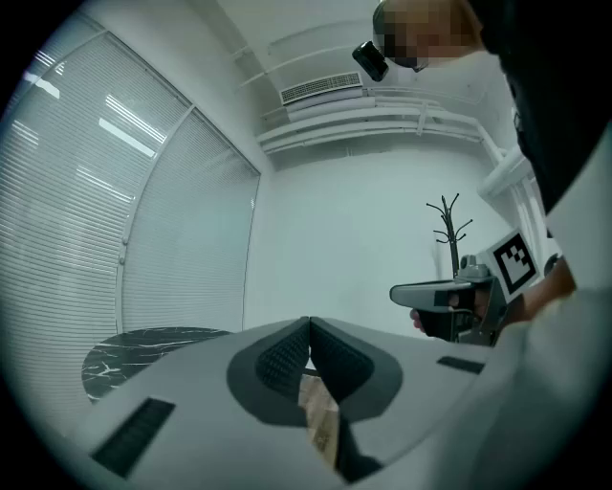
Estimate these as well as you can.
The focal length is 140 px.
Does point x=412, y=146 sit beyond the 2ft mark from the camera?
Yep.
Find the depth of point x=234, y=163. Use feet.
4.3ft.
Estimate the camera's range to point x=272, y=200. Use feet.
5.9ft.
Tell me the distance from the viewpoint to point x=281, y=293. Use feet.
4.6ft.
Which one's further back, point x=364, y=294 or point x=338, y=188?
Point x=338, y=188.
what depth is point x=413, y=192 at
Use feet.
4.2ft.
